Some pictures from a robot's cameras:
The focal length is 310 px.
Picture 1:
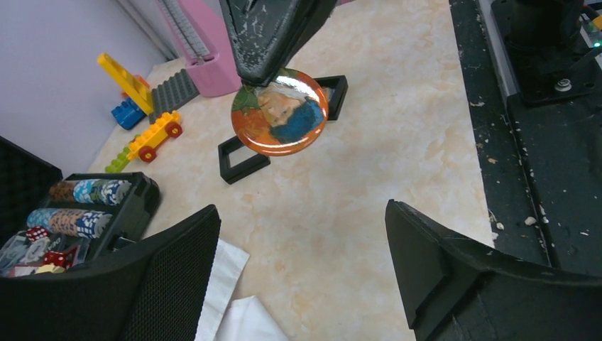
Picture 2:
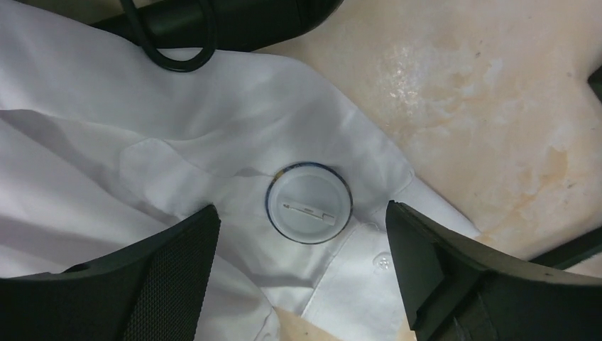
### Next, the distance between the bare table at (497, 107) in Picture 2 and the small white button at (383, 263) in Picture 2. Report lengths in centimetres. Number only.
9.8

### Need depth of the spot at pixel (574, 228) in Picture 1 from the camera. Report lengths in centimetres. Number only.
24.7

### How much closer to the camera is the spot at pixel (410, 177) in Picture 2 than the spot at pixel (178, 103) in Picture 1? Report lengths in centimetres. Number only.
47.6

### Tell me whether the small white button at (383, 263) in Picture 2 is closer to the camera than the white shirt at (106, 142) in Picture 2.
nope

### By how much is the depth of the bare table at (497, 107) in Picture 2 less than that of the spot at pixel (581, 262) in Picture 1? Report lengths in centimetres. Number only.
8.4

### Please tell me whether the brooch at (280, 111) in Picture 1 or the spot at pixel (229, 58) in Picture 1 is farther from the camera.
spot at pixel (229, 58) in Picture 1

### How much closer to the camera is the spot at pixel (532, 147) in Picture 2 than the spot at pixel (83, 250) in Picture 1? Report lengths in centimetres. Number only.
23.4

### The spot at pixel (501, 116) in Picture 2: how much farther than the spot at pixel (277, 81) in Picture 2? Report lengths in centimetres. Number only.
3.1

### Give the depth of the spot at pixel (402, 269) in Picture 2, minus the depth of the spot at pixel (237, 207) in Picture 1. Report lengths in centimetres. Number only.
-28.0

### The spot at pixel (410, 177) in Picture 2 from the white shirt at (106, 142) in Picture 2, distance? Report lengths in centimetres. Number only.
14.3

